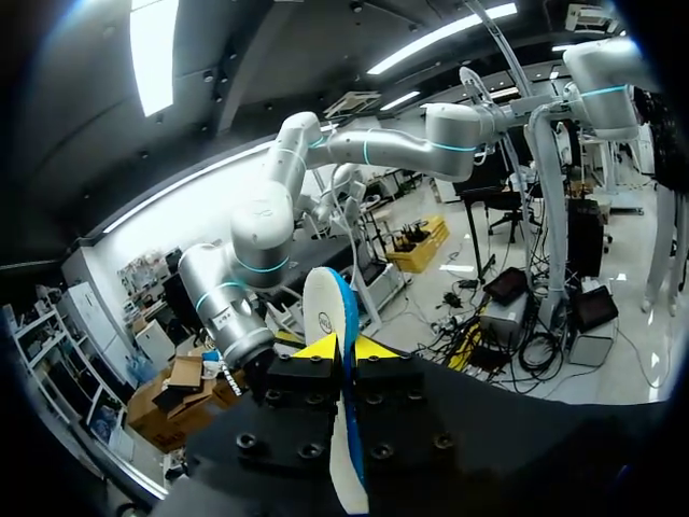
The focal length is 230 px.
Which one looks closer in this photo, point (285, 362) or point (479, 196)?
point (285, 362)

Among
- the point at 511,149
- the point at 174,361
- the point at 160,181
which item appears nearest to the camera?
the point at 511,149

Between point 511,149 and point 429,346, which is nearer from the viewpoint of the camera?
point 511,149

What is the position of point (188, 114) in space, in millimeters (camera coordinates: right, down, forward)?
(-2583, -2262, 2540)

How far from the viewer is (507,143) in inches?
27.64

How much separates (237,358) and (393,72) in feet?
17.514

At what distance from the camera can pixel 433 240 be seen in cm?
244.3

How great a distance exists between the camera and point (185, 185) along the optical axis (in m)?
3.555

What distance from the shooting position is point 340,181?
1.365m

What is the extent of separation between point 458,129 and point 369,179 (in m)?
5.866

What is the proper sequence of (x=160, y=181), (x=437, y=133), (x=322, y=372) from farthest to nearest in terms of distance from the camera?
(x=160, y=181) → (x=437, y=133) → (x=322, y=372)

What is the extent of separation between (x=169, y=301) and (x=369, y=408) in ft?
10.904

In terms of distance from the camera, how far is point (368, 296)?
1.664m

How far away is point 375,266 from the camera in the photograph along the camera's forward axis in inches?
78.03

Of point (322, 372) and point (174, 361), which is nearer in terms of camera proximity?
point (322, 372)

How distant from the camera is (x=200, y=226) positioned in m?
3.794

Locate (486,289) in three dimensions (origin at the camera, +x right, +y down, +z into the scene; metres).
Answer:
(0.777, 0.204, 1.088)

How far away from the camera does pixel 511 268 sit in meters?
1.103

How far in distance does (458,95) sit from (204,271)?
6134mm

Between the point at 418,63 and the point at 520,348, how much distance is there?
5045 millimetres

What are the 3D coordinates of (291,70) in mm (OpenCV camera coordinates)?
(-961, -3162, 2930)

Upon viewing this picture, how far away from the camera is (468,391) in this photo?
0.324m

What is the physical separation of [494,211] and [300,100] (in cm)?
458.6
